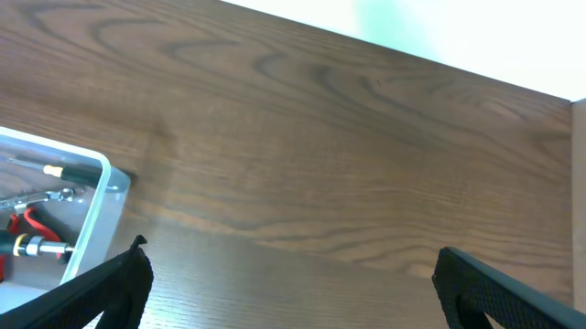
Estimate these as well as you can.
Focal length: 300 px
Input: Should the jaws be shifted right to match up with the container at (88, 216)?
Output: No.
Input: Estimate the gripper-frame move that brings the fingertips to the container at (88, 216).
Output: 8.0 in left, 4.0 in down, 6.8 in forward.
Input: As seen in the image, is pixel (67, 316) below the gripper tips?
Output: Yes.
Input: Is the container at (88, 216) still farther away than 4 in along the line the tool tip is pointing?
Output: Yes.
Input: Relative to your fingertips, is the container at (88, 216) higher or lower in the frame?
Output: Higher.
